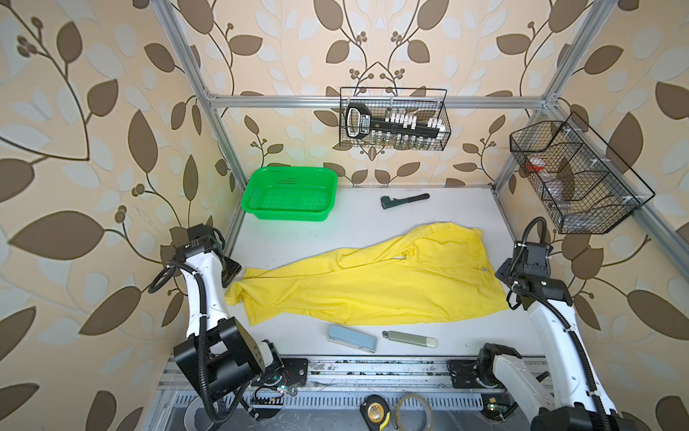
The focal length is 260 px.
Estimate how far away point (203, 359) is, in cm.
37.2
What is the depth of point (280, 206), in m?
1.16
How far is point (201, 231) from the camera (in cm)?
63.4
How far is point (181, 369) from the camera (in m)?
0.38
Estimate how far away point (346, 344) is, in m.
0.79
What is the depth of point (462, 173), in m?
1.21
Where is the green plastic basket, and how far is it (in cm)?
(276, 193), 120.5 cm
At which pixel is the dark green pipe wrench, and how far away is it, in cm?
(386, 202), 115.6 cm
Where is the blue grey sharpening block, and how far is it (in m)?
(338, 333), 0.787 m
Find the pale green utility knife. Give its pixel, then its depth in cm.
(414, 339), 81.1 cm
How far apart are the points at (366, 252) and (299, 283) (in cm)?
26.7
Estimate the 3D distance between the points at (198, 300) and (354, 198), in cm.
84.2
